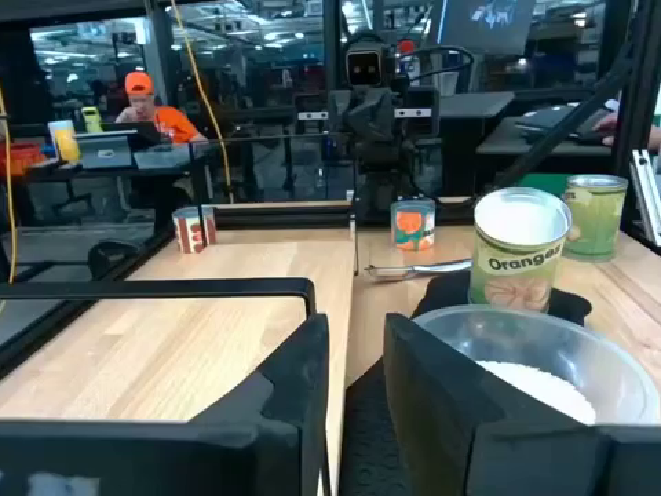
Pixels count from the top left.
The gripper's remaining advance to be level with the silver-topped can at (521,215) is 230 mm.
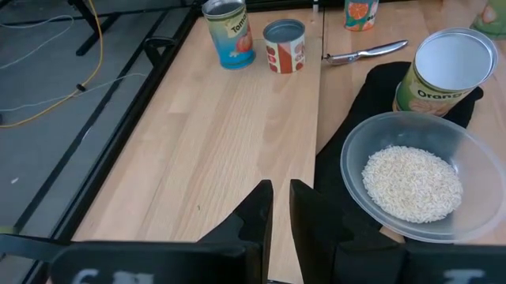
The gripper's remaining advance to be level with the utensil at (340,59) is 396 mm.
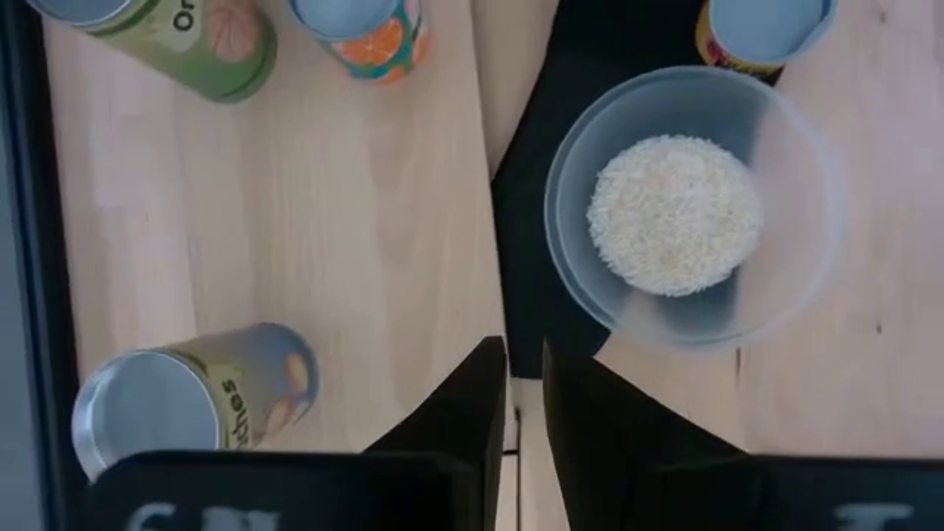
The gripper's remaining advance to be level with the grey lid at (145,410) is 69 mm.
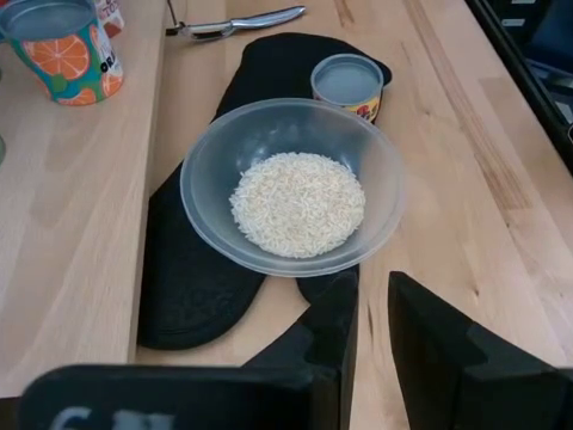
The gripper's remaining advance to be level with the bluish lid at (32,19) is 207 mm.
